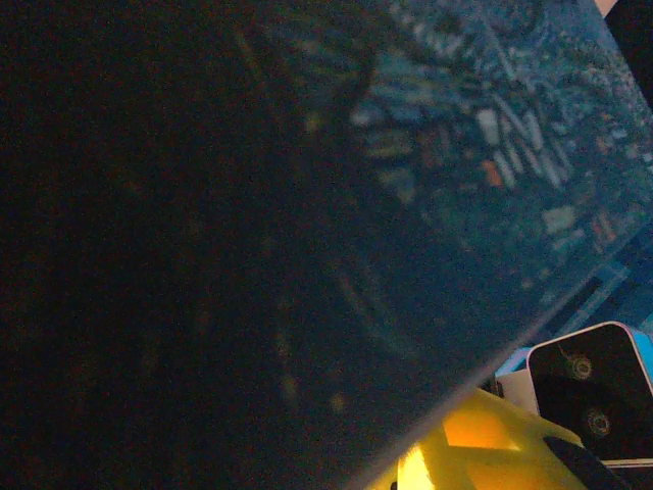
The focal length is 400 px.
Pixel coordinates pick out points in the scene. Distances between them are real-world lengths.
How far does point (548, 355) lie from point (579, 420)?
24 millimetres

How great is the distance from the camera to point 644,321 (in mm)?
561

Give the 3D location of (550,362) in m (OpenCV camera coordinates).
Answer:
(0.086, 0.046, 0.152)

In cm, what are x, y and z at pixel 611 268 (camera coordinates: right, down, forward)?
(42.3, 3.6, 58.2)

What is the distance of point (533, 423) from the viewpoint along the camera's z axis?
0.212 ft

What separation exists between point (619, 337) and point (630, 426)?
0.092 feet

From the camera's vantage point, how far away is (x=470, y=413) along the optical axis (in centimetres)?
6.9

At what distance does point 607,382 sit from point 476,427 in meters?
0.10

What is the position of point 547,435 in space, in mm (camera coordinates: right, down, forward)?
(35, 30, 62)

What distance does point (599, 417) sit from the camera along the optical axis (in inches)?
5.32

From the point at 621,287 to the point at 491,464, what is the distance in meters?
0.66

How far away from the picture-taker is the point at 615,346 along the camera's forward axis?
0.13 meters

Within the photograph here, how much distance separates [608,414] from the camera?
0.13m

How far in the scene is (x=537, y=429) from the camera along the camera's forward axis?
6.3cm

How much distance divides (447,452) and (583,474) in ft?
0.06

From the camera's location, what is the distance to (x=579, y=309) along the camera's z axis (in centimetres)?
60.0

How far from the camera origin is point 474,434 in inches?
2.71
